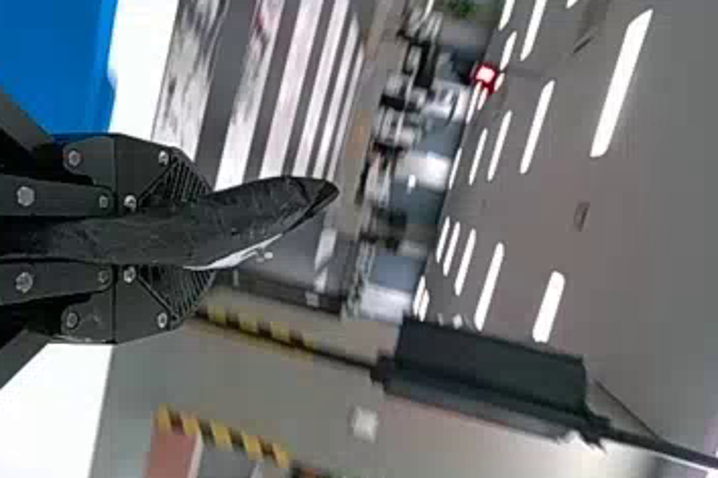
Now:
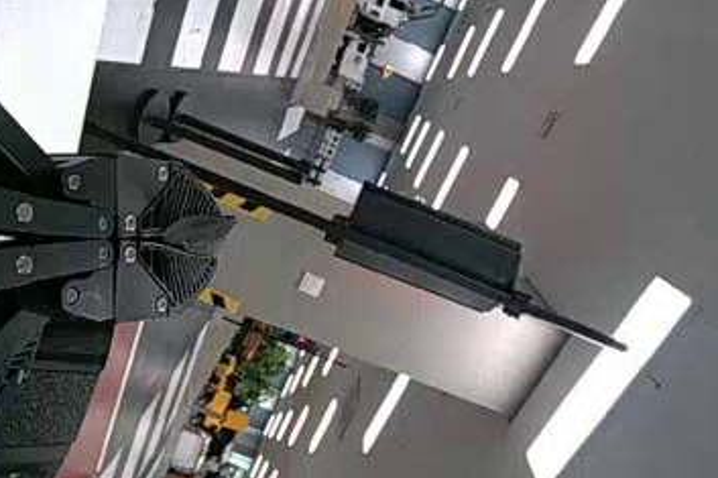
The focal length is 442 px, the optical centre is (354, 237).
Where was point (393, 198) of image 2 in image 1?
[436, 327]
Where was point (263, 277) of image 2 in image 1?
[312, 420]
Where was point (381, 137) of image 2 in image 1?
[414, 241]
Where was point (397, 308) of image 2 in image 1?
[460, 439]
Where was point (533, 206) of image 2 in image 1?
[585, 301]
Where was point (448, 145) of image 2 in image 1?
[482, 245]
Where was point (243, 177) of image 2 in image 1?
[281, 319]
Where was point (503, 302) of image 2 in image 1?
[577, 427]
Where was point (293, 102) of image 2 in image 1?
[326, 225]
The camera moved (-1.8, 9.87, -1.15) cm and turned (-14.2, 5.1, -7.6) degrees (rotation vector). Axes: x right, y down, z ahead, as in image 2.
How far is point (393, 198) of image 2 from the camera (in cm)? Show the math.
Match in image 1: (436, 327)
Lens distortion: small
Corrected for the turn = (436, 327) rotated by (14.2, -5.1, 7.6) degrees = (389, 223)
Parallax in y = 223 - 198 = 25 px
Pixels from centre = 223 - 237 = -14 px
Depth = (focal length * move down - pixels from centre * move ahead) / parallax = (442 * 9.87 - (-14) * (-1.15)) / 25 = (4362.54 - 16.1) / 25 = 4346.44 / 25 = 173.9 cm
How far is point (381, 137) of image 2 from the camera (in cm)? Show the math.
Match in image 1: (414, 241)
Lens distortion: small
Corrected for the turn = (414, 241) rotated by (14.2, -5.1, 7.6) degrees = (382, 136)
Parallax in x = 382 - 381 = 1 px, too small to triangulate
Depth by eye ≈ 1026.2 cm
